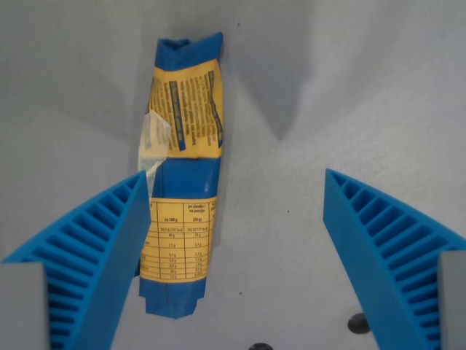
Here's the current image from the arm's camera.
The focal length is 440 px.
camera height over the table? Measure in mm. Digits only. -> 229
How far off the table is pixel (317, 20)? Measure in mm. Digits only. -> 0
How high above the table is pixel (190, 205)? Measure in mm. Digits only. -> 27
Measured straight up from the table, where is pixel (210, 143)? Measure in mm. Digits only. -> 23
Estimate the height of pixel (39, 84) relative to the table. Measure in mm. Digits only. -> 0
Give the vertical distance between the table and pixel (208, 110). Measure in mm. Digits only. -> 26
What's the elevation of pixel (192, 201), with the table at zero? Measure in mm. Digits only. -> 27
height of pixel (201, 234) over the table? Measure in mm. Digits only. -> 28
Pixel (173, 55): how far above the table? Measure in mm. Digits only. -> 35
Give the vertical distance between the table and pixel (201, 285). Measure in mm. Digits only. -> 28
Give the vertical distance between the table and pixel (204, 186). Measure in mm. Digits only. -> 25
